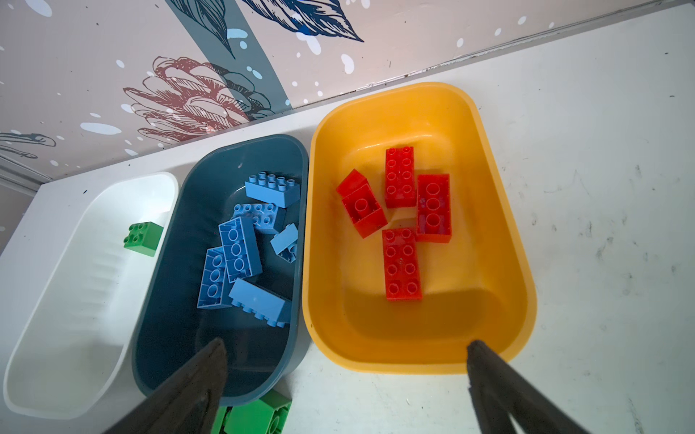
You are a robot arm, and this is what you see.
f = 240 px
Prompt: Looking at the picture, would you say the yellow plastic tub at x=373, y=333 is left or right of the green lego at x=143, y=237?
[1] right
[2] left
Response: [1]

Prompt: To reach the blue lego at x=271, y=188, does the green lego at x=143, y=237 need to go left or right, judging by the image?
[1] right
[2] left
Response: [1]

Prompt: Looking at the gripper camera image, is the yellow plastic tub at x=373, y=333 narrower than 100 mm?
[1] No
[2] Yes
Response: [1]

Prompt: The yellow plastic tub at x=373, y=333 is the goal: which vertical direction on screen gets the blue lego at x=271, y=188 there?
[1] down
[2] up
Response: [1]

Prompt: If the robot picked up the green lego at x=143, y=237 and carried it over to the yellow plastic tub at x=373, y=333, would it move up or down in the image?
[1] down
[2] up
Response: [1]

